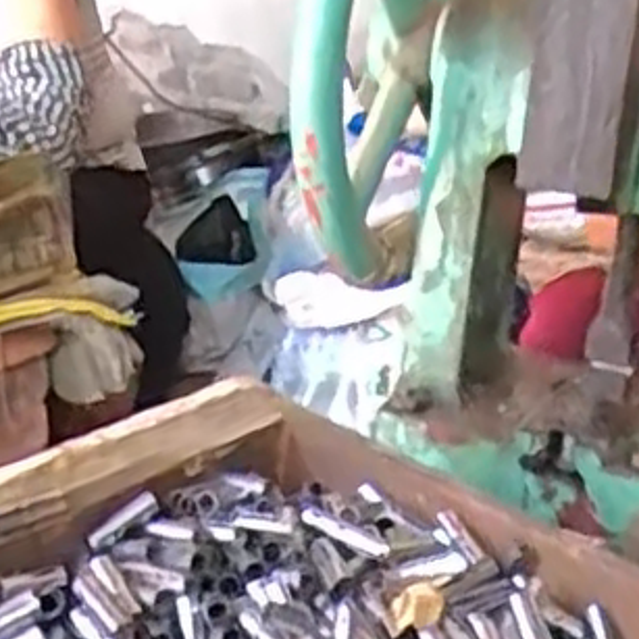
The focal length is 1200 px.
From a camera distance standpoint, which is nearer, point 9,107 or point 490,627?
point 490,627

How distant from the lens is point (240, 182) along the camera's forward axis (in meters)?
2.22

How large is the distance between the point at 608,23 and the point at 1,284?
0.65 meters

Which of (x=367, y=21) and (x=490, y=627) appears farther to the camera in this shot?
(x=367, y=21)

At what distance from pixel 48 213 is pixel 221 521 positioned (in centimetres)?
60.0

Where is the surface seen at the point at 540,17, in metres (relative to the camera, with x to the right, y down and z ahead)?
(0.140, -0.192, 0.756)

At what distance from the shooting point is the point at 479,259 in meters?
0.89

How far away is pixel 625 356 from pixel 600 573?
29.7 cm

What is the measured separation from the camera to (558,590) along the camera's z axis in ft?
2.06

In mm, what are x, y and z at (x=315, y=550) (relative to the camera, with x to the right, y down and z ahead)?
(-2, 113, 597)

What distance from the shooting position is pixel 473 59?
0.82m

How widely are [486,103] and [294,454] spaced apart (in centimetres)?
28.1

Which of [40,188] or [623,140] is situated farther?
[40,188]

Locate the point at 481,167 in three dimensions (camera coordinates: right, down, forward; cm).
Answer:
(11.4, -10.6, 83.6)

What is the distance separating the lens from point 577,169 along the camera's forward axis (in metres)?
0.77

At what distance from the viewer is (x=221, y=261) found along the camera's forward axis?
1902mm

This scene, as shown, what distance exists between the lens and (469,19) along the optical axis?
2.713ft

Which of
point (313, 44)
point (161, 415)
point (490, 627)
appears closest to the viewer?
point (490, 627)

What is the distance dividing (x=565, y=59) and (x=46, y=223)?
58.8cm

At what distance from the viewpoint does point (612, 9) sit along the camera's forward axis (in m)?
0.73

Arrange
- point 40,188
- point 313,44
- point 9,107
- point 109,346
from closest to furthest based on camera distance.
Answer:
point 313,44 → point 40,188 → point 109,346 → point 9,107

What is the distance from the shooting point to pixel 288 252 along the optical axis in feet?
6.37

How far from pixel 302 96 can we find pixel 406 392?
24.6 cm
